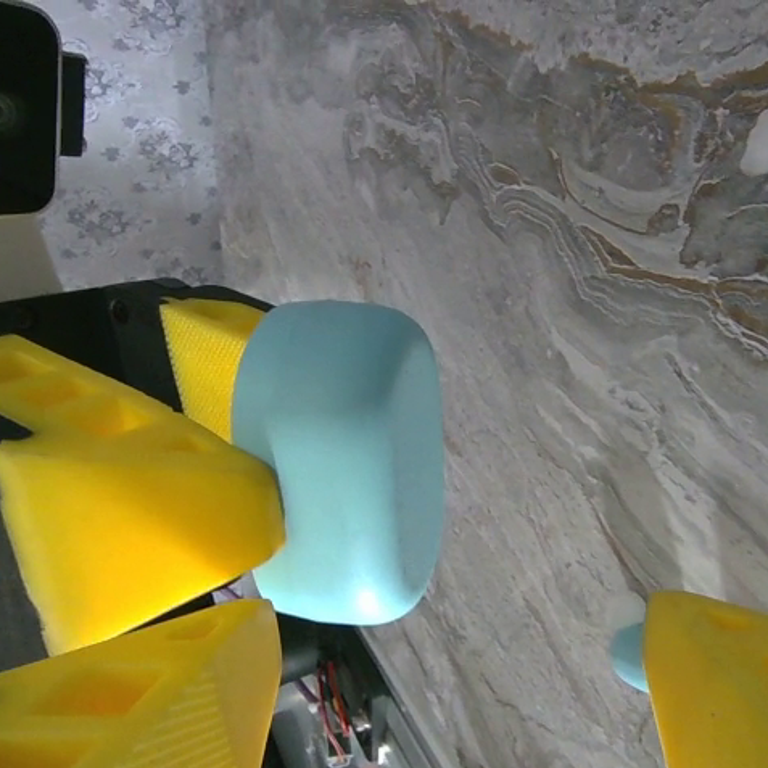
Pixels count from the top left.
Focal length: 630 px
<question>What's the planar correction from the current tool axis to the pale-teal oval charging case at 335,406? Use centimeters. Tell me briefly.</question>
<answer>Shift 1.8 centimeters left and 3.0 centimeters up.</answer>
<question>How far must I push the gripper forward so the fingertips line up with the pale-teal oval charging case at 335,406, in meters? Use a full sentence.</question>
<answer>Moving straight along its axis, the tool tip reaches the level of the pale-teal oval charging case at 335,406 after 0.013 meters.</answer>
